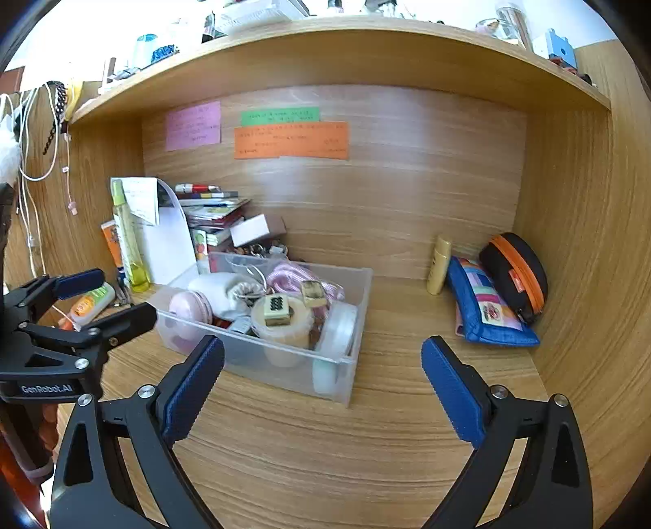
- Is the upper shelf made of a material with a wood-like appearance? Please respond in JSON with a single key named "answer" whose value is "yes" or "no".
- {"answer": "yes"}
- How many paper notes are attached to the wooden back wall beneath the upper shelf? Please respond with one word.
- Three
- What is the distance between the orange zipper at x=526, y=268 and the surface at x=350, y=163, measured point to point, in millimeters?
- The surface at x=350, y=163 lies at a distance from the orange zipper at x=526, y=268 of about 317 mm.
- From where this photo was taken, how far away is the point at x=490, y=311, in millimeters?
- In this image, the depth of the point at x=490, y=311 is roughly 271 mm.
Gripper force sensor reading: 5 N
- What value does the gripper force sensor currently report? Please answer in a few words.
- 5 N
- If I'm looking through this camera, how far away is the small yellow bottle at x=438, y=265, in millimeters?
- The range from the camera to the small yellow bottle at x=438, y=265 is 386 mm.
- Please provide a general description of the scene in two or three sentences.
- A curved wooden desk nook with a shelf above it holds a translucent container filled with cables, rolls of tape and other small items. Books, papers and a slender yellow-green bottle stand to the left, while a blue packet and a black case with an orange stripe rest to the right. Black gripper jaws with blue pads extend into the view from the lower part of the image.
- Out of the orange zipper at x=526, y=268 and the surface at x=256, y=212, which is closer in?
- Of the orange zipper at x=526, y=268 and the surface at x=256, y=212, the one in front from the camera's view is the orange zipper at x=526, y=268.
